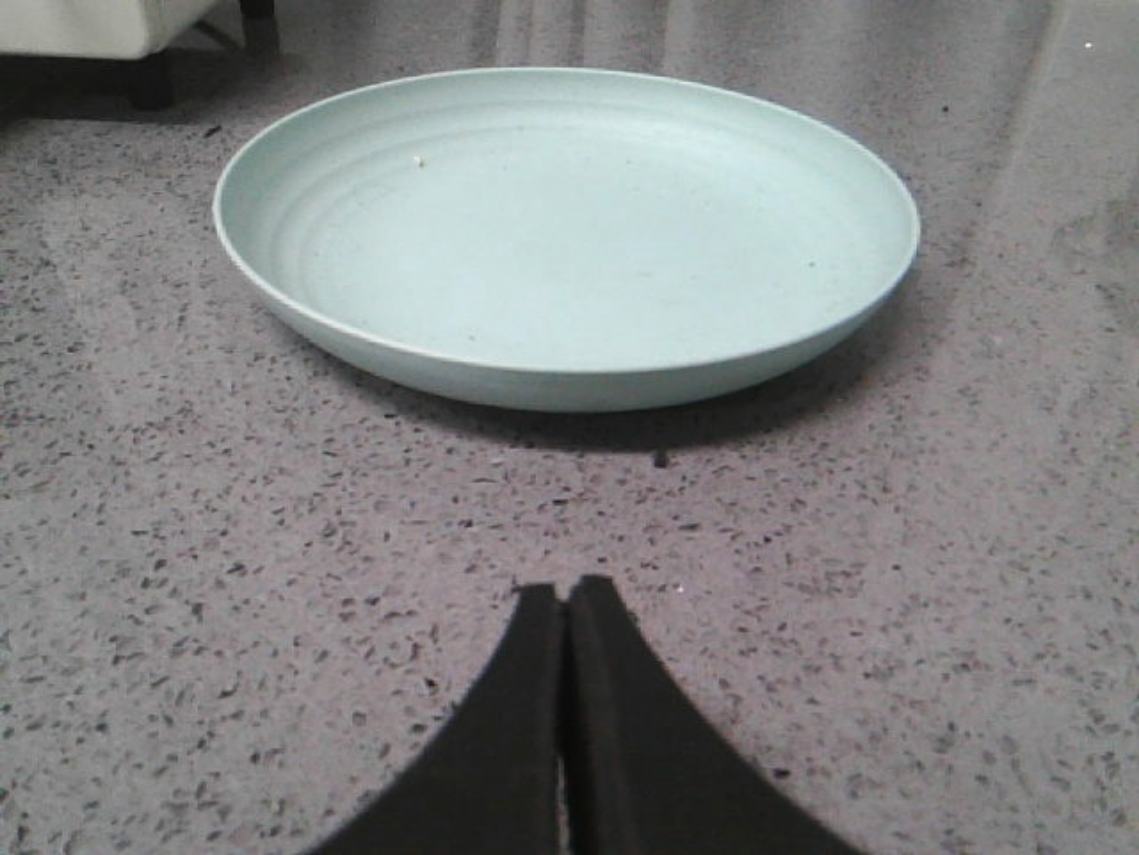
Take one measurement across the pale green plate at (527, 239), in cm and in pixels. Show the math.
Actual size ≈ 18.3 cm
Edge pixels: (219, 231), (916, 249)
Apparent size = √((916 - 219)² + (249 - 231)²) = 697 px
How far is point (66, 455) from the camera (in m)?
0.197
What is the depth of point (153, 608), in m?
0.165
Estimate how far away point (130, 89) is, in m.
0.354
